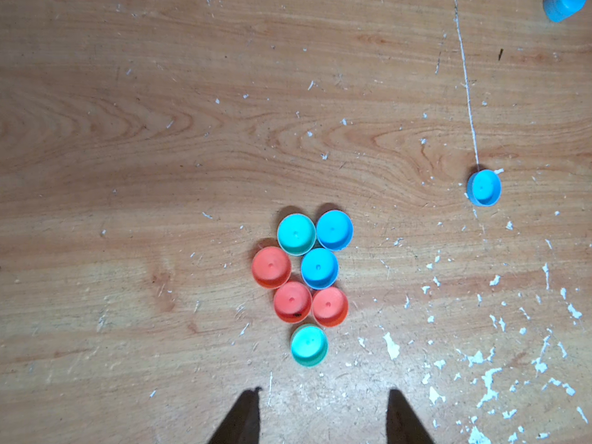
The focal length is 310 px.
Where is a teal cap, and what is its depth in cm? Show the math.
Position in the image: (310, 344)
Endpoints: (309, 324), (309, 366)
Apparent size = 366 - 324 = 42 px
Physical size ≈ 2.8 cm
Distance = focal length × physical size / apparent size = 310 × 2.8 / 42 = 20.7 cm
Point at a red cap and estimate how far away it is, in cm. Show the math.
Position in the image: (328, 302)
Endpoints: (324, 289), (336, 325)
Apparent size = √((336 - 324)² + (325 - 289)²) = 38 px
Physical size ≈ 2.6 cm
Distance = focal length × physical size / apparent size = 310 × 2.6 / 38 = 21.2 cm
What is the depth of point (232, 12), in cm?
20.2
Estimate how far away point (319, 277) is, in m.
0.22
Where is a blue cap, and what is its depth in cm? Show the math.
Position in the image: (334, 224)
Endpoints: (316, 230), (353, 230)
Apparent size = 353 - 316 = 37 px
Physical size ≈ 2.6 cm
Distance = focal length × physical size / apparent size = 310 × 2.6 / 37 = 21.8 cm
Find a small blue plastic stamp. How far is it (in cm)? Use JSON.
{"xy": [564, 0], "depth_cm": 24.2}
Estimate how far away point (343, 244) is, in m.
0.22
